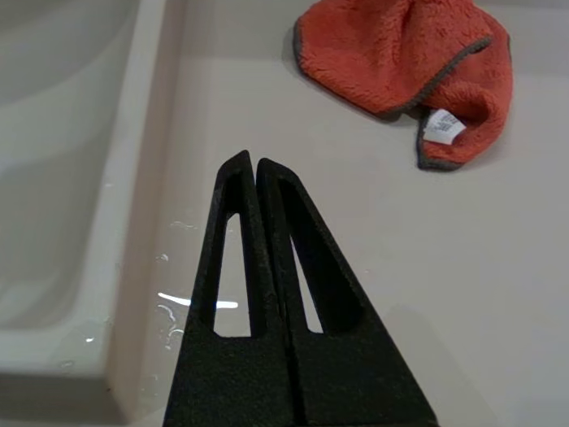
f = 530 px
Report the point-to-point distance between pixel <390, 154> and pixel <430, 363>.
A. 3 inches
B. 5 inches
B
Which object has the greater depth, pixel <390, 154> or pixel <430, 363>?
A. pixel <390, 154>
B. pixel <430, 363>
A
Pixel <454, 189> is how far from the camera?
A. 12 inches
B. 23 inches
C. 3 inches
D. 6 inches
A
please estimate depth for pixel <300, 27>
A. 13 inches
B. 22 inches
A
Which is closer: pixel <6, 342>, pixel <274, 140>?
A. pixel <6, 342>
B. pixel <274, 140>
A
